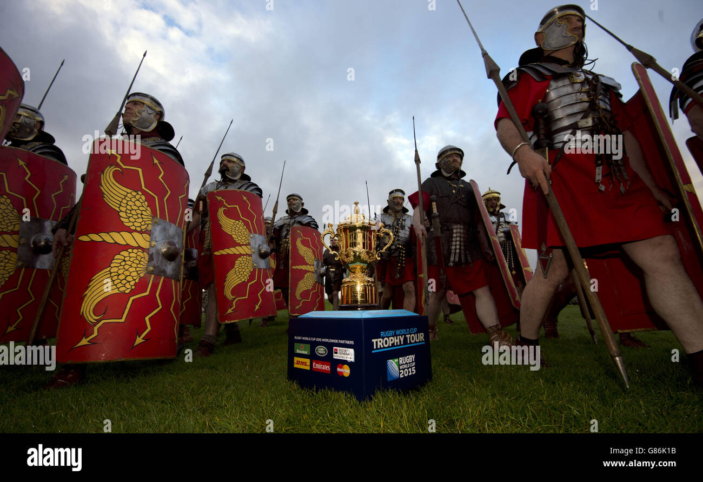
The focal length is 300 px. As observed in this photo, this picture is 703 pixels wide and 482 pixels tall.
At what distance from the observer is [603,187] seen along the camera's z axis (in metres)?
1.80

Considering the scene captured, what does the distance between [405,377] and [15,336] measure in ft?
9.83

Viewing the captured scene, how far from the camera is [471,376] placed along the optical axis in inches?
76.5

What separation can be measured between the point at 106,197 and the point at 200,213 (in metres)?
1.71

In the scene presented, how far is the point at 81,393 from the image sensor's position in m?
1.83

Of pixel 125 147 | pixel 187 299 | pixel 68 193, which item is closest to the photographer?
pixel 125 147

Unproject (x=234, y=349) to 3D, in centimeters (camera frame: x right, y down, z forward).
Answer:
(-137, 128, 350)

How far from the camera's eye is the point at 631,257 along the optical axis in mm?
1742

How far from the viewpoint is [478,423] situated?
118 cm

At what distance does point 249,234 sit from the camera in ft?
11.1

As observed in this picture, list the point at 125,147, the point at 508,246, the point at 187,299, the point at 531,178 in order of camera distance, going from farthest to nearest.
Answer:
the point at 508,246, the point at 187,299, the point at 125,147, the point at 531,178

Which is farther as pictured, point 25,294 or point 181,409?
point 25,294

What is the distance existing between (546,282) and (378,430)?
1.64m

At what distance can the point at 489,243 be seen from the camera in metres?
3.43

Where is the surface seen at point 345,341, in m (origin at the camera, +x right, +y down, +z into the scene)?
(-0.03, 0.51, 1.51)

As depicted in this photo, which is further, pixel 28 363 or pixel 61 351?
pixel 28 363

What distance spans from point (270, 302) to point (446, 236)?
87.0 inches

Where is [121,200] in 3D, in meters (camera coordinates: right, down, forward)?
(-1.62, -0.29, 2.10)

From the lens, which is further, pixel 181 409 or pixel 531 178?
pixel 531 178

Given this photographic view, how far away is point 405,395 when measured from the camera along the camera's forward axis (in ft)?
5.24

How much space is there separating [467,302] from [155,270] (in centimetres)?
367

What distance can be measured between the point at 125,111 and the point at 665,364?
4699 mm

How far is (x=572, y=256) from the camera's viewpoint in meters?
1.67
